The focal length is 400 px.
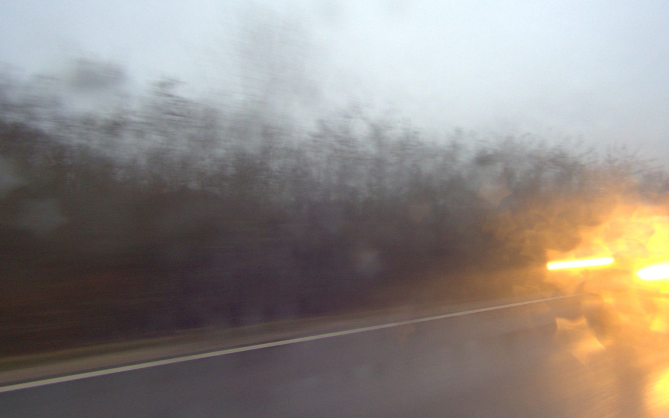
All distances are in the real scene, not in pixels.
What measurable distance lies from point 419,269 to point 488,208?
7.43 m

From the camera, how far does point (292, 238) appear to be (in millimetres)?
10630

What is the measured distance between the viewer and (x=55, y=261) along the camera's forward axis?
297 inches

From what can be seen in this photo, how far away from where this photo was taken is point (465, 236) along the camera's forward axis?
542 inches

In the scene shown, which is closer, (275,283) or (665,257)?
(665,257)

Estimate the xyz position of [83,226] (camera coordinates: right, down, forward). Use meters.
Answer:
(-5.12, 0.34, 8.03)

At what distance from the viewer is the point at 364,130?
2519cm

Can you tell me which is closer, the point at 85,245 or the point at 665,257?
the point at 665,257

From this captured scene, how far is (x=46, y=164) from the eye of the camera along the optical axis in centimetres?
1782

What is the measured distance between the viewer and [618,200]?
76.4 feet

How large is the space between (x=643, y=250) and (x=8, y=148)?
20064 millimetres

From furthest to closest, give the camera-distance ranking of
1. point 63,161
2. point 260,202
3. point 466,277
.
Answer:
point 63,161 > point 466,277 > point 260,202

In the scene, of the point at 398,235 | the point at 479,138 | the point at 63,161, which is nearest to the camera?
the point at 398,235

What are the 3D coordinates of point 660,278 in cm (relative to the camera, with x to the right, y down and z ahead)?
(560, 114, 703)

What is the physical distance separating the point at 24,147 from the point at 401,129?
19325mm

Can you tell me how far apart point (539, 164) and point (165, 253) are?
32706 millimetres

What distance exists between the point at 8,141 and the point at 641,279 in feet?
65.7

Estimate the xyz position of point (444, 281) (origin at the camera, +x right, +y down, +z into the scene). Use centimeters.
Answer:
(345, 218, 1262)

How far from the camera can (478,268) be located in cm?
1402

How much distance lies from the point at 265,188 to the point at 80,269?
406 cm

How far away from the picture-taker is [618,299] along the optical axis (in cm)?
679

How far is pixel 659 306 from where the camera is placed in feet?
22.9

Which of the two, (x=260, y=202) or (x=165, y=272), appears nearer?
(x=165, y=272)
